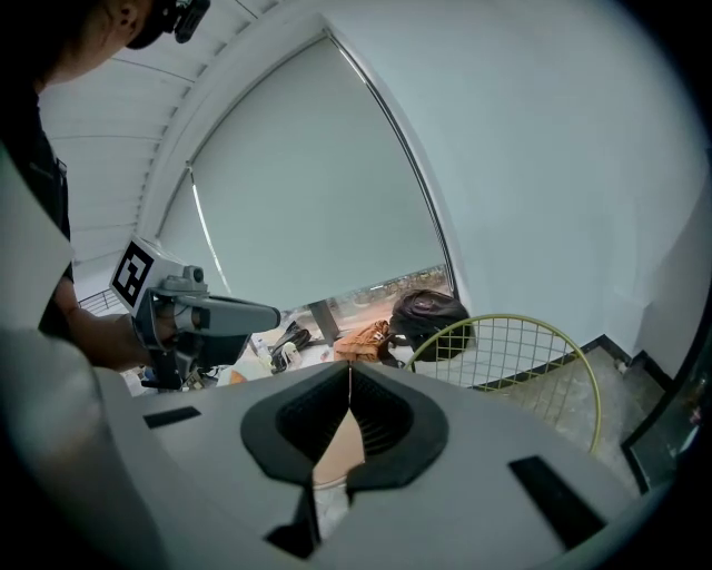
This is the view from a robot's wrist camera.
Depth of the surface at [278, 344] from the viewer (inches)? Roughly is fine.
50 in.
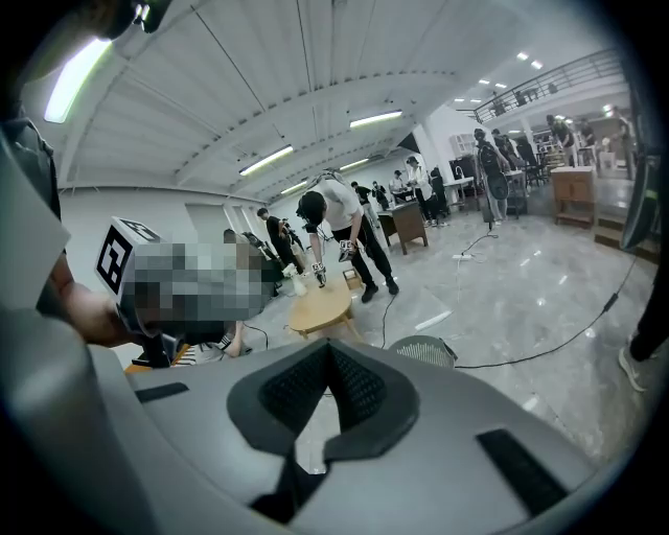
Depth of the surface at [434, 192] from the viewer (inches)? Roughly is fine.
135 in.
